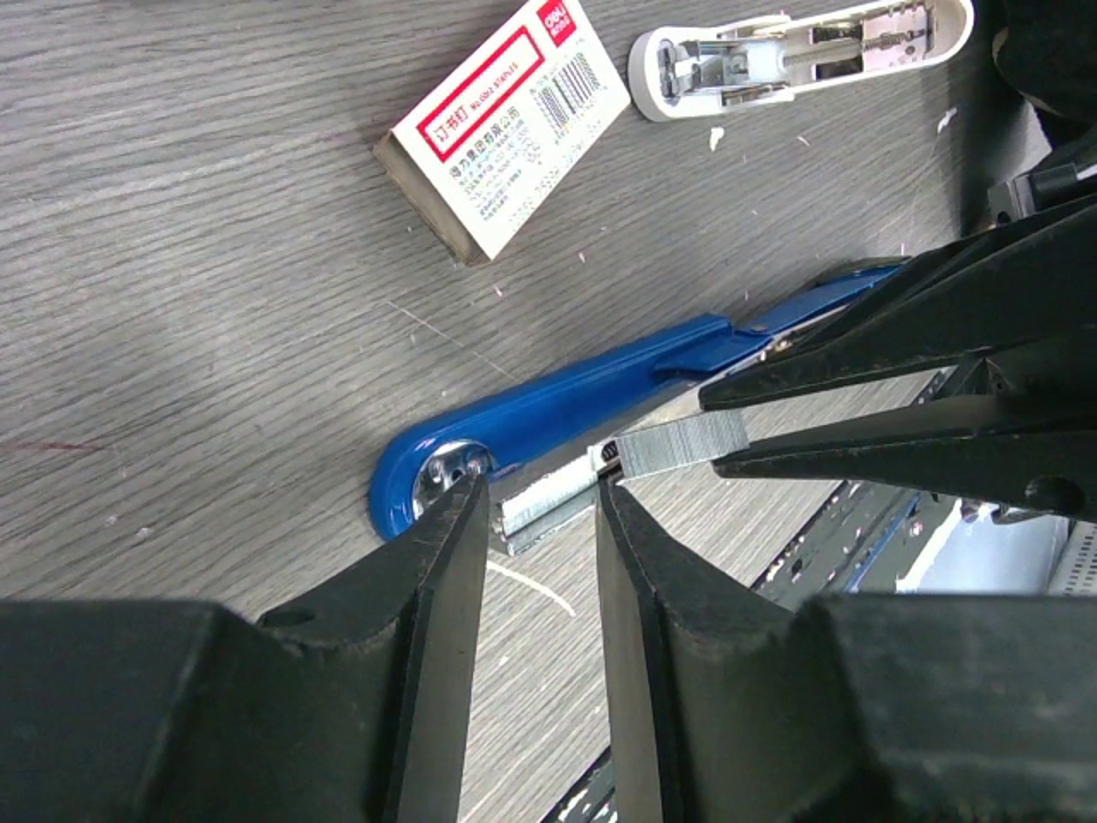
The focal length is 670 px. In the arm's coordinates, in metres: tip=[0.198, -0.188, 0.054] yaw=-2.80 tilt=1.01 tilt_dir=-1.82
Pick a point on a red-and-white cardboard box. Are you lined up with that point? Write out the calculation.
Red-and-white cardboard box: at (492, 138)
Going straight down, the gripper lands at: (447, 467)
Error right in the image ≈ 0.005 m
Error up in the image ≈ 0.082 m
Image right, in the arm's axes = (cos(yaw), sin(yaw)) = (cos(-2.80), sin(-2.80)) = (-0.942, -0.335)
Image up, in the arm's axes = (-sin(yaw), cos(yaw)) = (0.335, -0.942)
Move = error right × image right + error up × image up = 0.005 × (-0.942, -0.335) + 0.082 × (0.335, -0.942) = (0.023, -0.079) m
Target = tip + move = (0.198, -0.188) + (0.023, -0.079) = (0.221, -0.267) m
Distance to move = √(0.023² + (-0.079)²) = 0.082 m
Lined up (within 0.02 m)? 0.082 ≥ 0.02, so no
